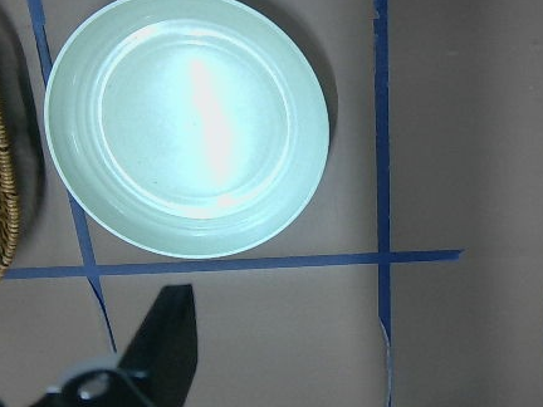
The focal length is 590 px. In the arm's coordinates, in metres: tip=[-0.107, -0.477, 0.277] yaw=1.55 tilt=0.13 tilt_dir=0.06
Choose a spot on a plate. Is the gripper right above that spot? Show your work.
Plate: at (187, 123)
Spot straight below the gripper: (347, 80)
Gap right in the image ≈ -0.116 m
Gap up in the image ≈ -0.028 m
Image right, in the arm's axes = (cos(yaw), sin(yaw)) = (cos(1.55), sin(1.55)) = (0.021, 1.000)
Image up, in the arm's axes = (-sin(yaw), cos(yaw)) = (-1.000, 0.021)
Move = gap right × image right + gap up × image up = -0.116 × (0.021, 1.000) + (-0.028) × (-1.000, 0.021) = (0.026, -0.117) m
New position = tip + move = (-0.107, -0.477) + (0.026, -0.117) = (-0.081, -0.594) m
Length of the move = √(0.026² + (-0.117)²) = 0.120 m
Lined up (within 0.02 m)? 0.120 ≥ 0.02, so no
